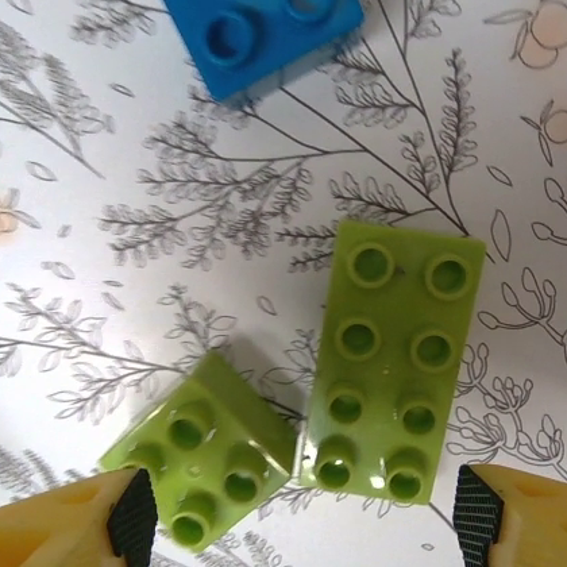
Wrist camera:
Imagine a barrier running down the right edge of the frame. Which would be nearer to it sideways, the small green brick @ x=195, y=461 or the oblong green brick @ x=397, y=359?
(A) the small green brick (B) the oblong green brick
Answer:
(B) the oblong green brick
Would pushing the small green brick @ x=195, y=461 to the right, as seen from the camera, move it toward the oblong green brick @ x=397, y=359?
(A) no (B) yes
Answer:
(B) yes
